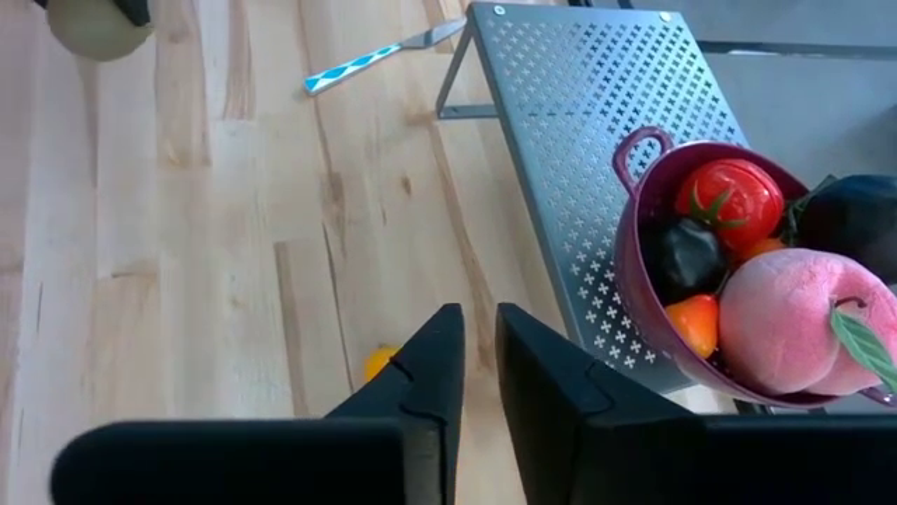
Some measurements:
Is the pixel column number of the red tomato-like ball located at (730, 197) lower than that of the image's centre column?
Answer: no
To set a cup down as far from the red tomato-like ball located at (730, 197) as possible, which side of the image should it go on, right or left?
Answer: left
